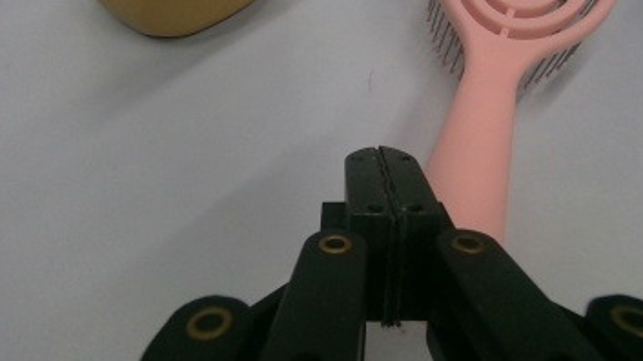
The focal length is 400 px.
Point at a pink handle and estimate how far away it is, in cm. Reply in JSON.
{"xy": [467, 168], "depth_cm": 11.5}
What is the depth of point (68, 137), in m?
0.142
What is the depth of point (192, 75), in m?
0.161
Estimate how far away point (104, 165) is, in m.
0.138
